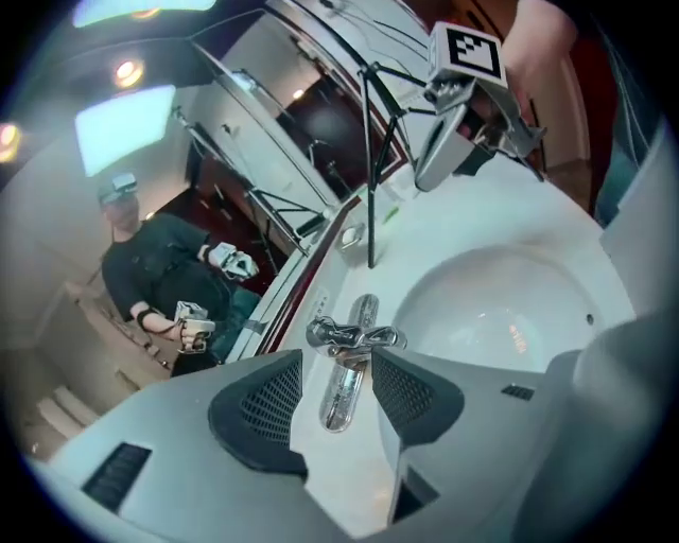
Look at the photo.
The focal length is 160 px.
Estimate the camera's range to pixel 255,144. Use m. Along the camera's viewing axis, pixel 255,144 is 0.710 m out.
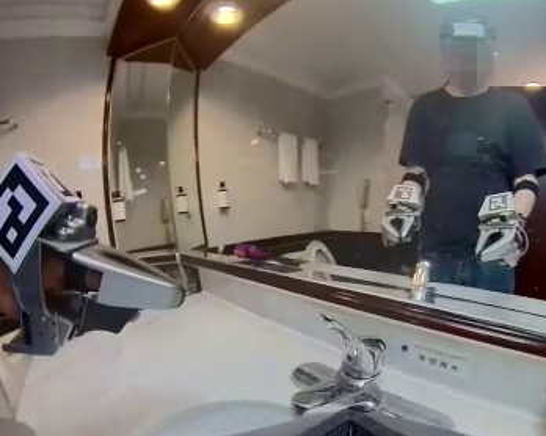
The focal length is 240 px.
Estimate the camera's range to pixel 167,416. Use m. Along the camera's viewing axis, pixel 167,416 is 0.288 m out.
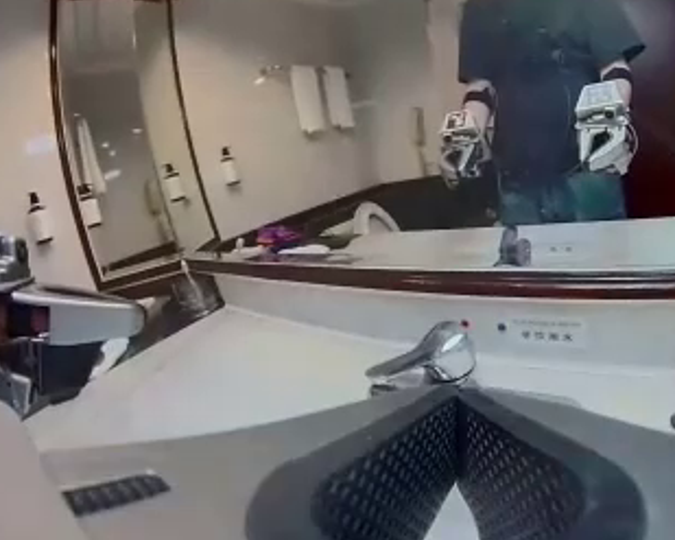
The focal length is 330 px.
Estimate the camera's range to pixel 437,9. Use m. Along the camera's viewing axis, pixel 437,9 is 1.465 m out.
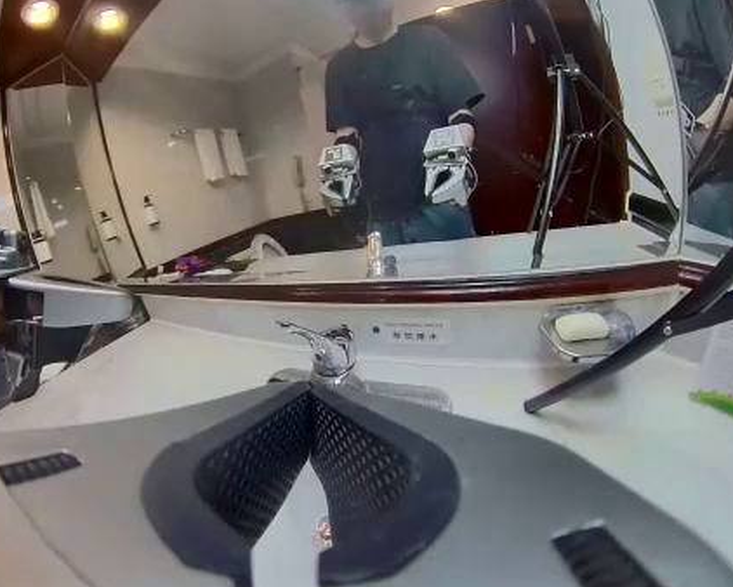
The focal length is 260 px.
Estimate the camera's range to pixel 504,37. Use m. Along the camera's viewing axis, pixel 504,37 is 0.901 m out.
